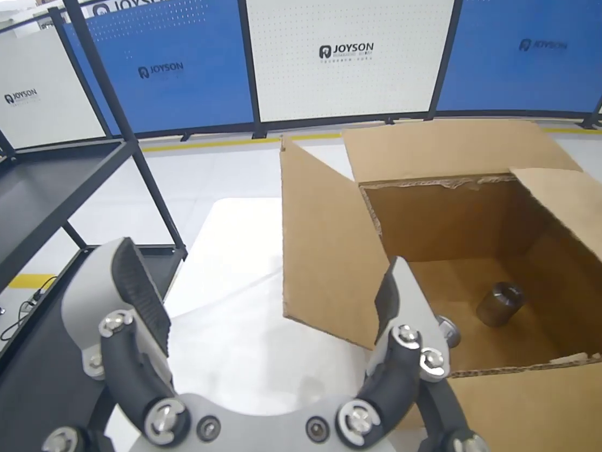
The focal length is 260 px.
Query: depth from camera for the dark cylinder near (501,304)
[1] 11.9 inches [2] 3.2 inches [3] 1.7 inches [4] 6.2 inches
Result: [1] 11.9 inches
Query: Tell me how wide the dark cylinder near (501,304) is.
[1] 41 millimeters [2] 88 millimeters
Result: [1] 41 millimeters
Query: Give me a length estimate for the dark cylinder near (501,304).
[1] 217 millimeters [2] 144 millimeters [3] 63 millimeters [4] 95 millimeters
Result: [3] 63 millimeters
